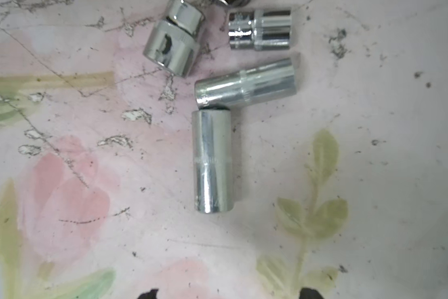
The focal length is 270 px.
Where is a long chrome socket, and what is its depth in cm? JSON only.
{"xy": [260, 84], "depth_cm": 12.6}
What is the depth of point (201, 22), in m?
0.128
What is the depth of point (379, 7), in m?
0.129
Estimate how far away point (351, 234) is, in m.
0.137
